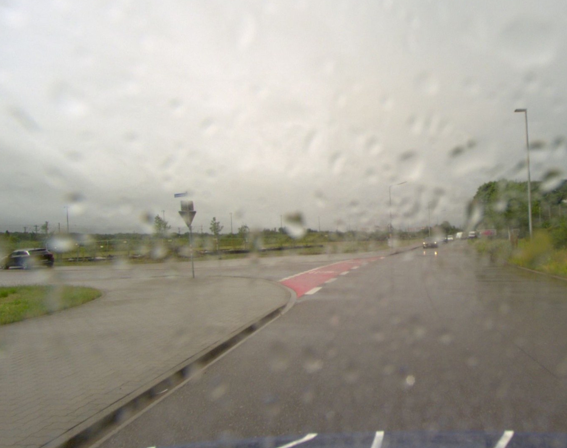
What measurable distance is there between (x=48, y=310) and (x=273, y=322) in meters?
5.85

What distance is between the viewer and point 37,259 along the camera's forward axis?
115ft

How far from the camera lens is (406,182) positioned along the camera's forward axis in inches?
1927

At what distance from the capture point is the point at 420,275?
15615 mm

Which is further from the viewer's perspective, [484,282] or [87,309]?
[484,282]

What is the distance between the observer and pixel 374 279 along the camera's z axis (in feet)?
48.3

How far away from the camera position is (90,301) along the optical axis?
11.9 metres

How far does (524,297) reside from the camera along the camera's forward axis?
888 centimetres

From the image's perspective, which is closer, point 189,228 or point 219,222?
point 189,228

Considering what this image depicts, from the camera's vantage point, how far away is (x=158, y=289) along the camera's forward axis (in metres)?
15.0

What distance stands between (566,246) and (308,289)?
15.2m

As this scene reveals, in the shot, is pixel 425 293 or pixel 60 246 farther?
pixel 60 246

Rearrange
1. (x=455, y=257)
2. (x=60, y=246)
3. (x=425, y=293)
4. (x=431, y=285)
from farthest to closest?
(x=60, y=246), (x=455, y=257), (x=431, y=285), (x=425, y=293)

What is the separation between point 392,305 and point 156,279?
1431 centimetres

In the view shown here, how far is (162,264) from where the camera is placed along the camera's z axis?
3382cm

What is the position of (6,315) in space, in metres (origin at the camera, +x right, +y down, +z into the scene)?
(-5.75, 2.05, 10.06)

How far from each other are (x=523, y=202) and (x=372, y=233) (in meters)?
23.6

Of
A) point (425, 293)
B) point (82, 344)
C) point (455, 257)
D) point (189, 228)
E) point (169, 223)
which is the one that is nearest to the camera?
point (82, 344)

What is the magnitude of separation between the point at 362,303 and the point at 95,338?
18.4 feet

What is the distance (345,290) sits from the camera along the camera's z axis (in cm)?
1216

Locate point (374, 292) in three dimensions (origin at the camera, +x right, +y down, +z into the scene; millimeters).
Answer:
(2854, 2102, 11422)

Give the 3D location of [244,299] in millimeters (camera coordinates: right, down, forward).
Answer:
(-969, 2146, 11399)

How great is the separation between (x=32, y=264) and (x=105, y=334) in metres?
31.3
